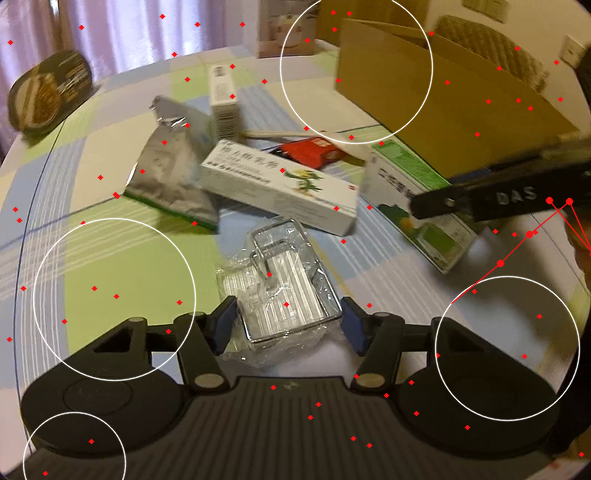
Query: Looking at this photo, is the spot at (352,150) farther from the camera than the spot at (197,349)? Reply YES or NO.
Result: YES
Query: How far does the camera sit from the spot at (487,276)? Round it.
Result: Roughly 21 centimetres from the viewpoint.
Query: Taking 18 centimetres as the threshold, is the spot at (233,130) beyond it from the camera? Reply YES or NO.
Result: YES
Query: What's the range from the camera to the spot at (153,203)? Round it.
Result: The camera is 18 centimetres from the spot at (153,203).
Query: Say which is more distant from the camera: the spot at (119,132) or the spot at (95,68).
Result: The farther one is the spot at (95,68).
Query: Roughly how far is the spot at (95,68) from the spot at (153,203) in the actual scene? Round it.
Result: I'd say 132 centimetres.
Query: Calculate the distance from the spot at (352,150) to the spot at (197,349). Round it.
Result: It's about 25 centimetres.
